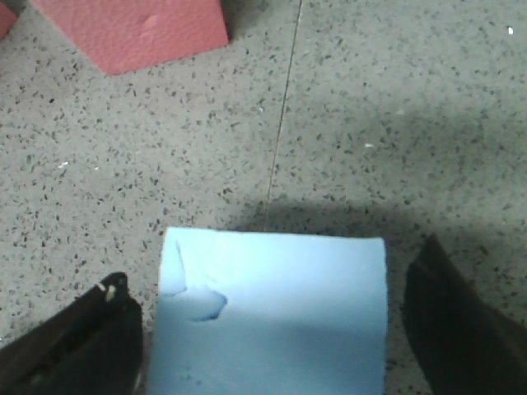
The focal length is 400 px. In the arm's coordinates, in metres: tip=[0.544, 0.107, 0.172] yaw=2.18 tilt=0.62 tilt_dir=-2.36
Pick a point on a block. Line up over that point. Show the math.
Block: at (125, 34)
Where the gripper would land: (271, 299)
Error right in the image ≈ -0.059 m
Error up in the image ≈ 0.104 m
Image right, in the arm's axes = (cos(yaw), sin(yaw)) = (cos(2.18), sin(2.18)) = (-0.572, 0.820)
Image up, in the arm's axes = (-sin(yaw), cos(yaw)) = (-0.820, -0.572)
Move = error right × image right + error up × image up = -0.059 × (-0.572, 0.820) + 0.104 × (-0.820, -0.572) = (-0.052, -0.108) m
Goal = tip + move = (0.544, 0.107) + (-0.052, -0.108) = (0.492, -0.001) m
Distance to move = √((-0.052)² + (-0.108)²) = 0.120 m
Lined up before moving (within 0.02 m)? 0.120 ≥ 0.02, so no
